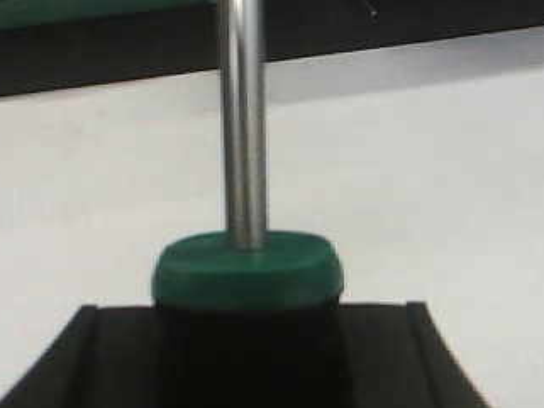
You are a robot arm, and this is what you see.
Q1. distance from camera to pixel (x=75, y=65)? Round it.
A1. Approx. 71 cm

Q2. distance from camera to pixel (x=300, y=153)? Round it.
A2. Approx. 67 cm

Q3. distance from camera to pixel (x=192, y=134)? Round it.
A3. Approx. 68 cm

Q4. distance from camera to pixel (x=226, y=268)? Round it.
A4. Approx. 10 cm

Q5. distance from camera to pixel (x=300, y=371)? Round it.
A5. Approx. 10 cm

